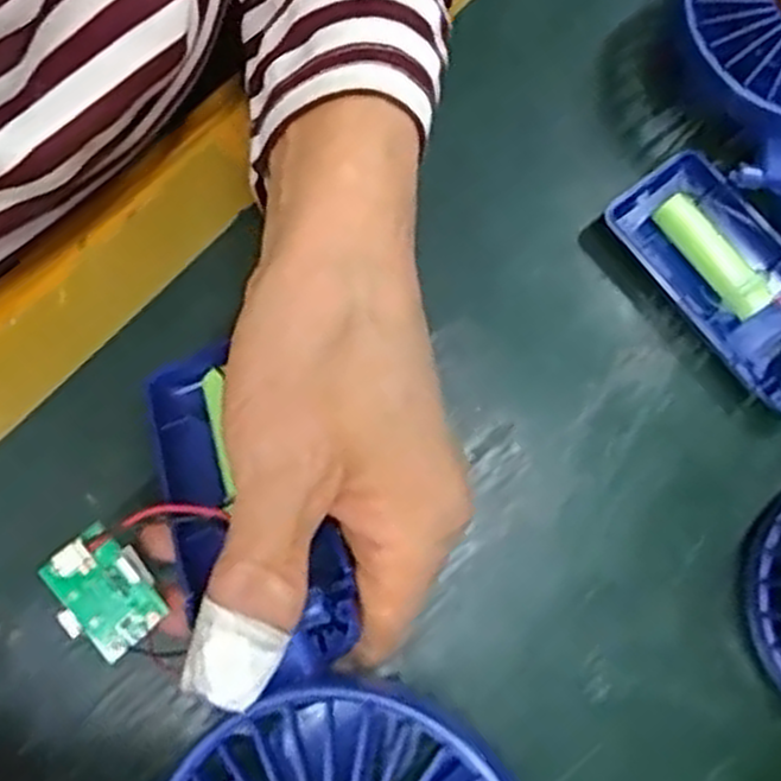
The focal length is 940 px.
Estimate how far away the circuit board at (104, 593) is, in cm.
23.8
